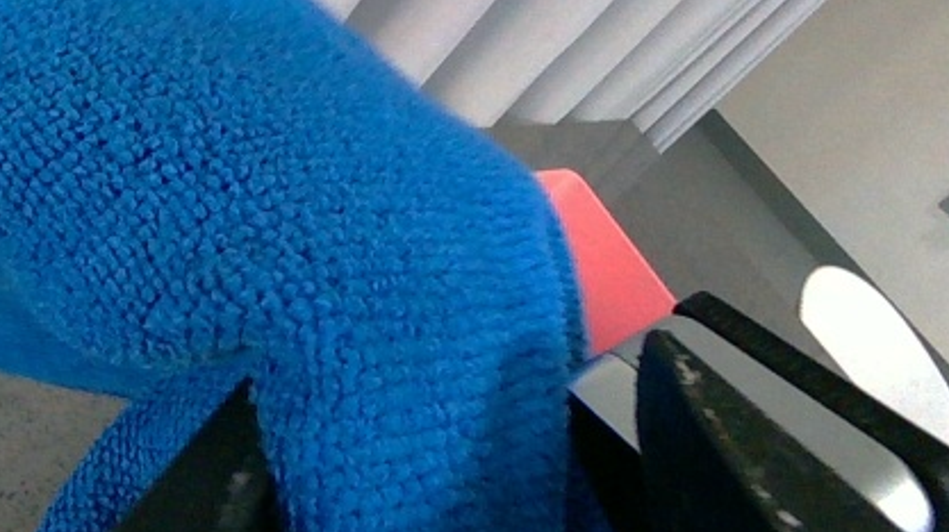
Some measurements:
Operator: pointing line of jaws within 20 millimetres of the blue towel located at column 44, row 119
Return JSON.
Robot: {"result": false}
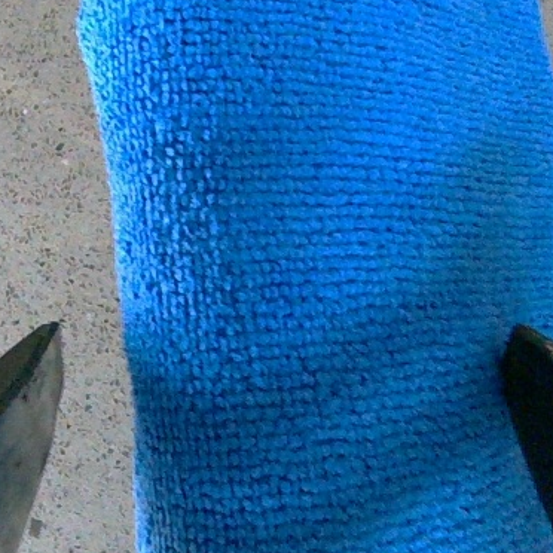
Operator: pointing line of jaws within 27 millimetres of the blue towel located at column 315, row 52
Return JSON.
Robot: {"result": false}
